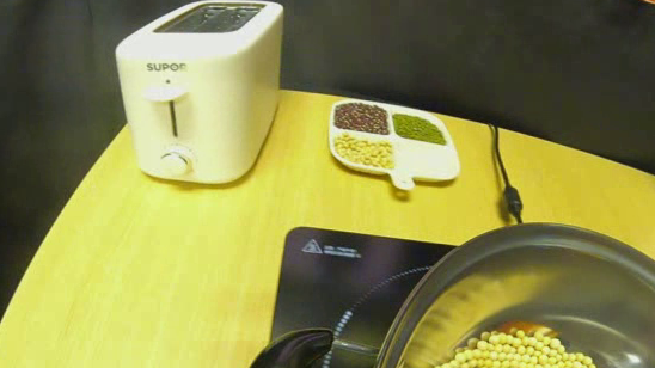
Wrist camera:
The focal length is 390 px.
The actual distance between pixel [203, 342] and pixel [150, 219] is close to 146 millimeters.
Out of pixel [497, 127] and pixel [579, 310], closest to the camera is pixel [579, 310].
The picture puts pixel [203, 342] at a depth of 245 millimeters.
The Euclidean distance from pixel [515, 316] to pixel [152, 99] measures 329 millimeters.
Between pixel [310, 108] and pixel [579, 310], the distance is 431 millimeters.
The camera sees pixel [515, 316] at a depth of 204 millimeters.
